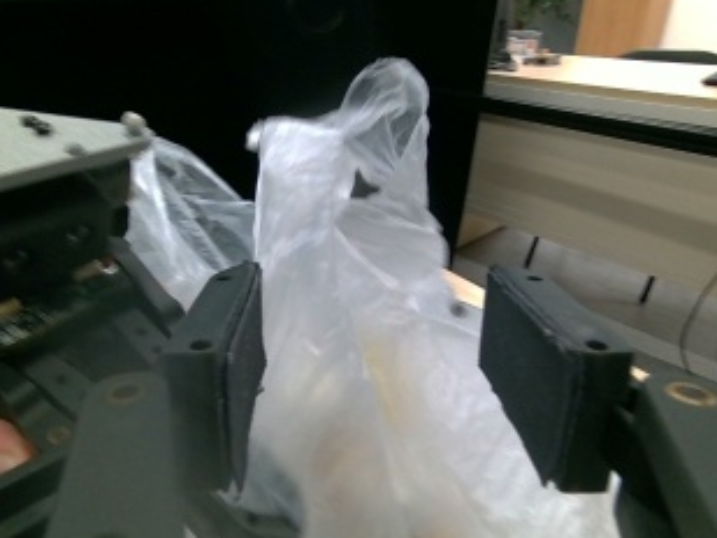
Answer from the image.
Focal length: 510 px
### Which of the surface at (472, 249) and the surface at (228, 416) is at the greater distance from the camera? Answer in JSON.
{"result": "surface at (472, 249)"}

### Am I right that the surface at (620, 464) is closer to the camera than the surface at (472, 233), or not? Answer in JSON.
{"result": true}

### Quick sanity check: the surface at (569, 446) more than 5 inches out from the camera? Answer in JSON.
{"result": false}

